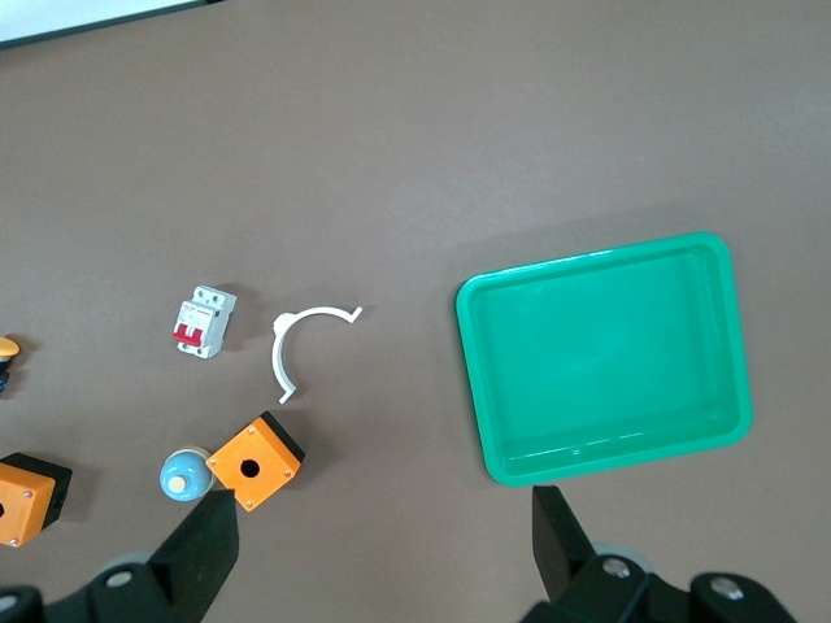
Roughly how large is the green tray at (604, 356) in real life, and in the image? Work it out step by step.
True span ≈ 32.9 cm
Edges: (471, 385), (741, 334)
Span in pixels = √((741 − 471)² + (385 − 334)²) = 275 px
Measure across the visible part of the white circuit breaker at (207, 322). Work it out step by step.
True span ≈ 5.6 cm
Edges: (180, 313), (225, 329)
Span in pixels = √((225 − 180)² + (329 − 313)²) = 48 px
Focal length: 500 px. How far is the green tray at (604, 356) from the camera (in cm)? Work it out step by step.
Depth = focal length × true span / span in pixels = 500 × 32.9 / 275 = 59.8 cm
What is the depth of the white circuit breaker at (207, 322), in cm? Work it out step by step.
Depth = focal length × true span / span in pixels = 500 × 5.6 / 48 = 58.3 cm
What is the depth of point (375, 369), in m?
0.624
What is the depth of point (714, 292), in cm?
60.6
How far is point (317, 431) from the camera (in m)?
0.629
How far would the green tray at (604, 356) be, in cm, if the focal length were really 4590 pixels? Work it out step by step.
Depth = focal length × true span / span in pixels = 4590 × 32.9 / 275 = 549.1 cm
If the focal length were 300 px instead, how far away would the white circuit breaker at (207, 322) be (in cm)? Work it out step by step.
Depth = focal length × true span / span in pixels = 300 × 5.6 / 48 = 35.0 cm
